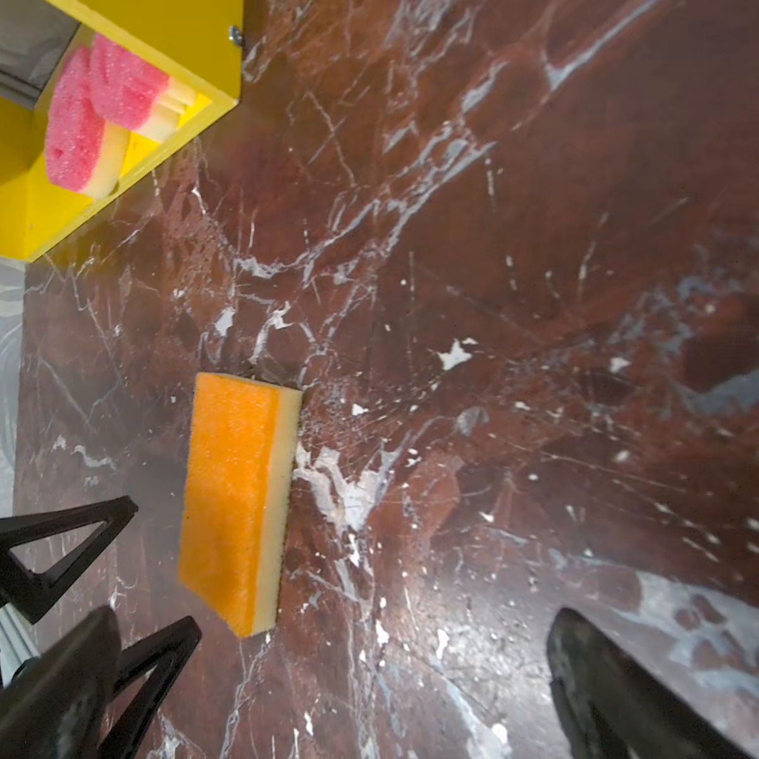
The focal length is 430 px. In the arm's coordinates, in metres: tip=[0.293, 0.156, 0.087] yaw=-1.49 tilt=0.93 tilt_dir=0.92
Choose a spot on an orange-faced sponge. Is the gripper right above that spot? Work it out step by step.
Orange-faced sponge: at (245, 412)
Going straight down, the gripper lands at: (480, 551)
Offset right in the picture ≈ -0.110 m
Offset up in the picture ≈ 0.049 m
Picture right, in the arm's axes = (cos(yaw), sin(yaw)) = (cos(-1.49), sin(-1.49)) = (0.081, -0.997)
Picture up, in the arm's axes = (-sin(yaw), cos(yaw)) = (0.997, 0.081)
Move = offset right × picture right + offset up × picture up = -0.110 × (0.081, -0.997) + 0.049 × (0.997, 0.081) = (0.040, 0.114) m
Goal = tip + move = (0.293, 0.156) + (0.040, 0.114) = (0.333, 0.270) m
Distance to move = √(0.040² + 0.114²) = 0.121 m
Lined up (within 0.02 m)? 0.121 ≥ 0.02, so no
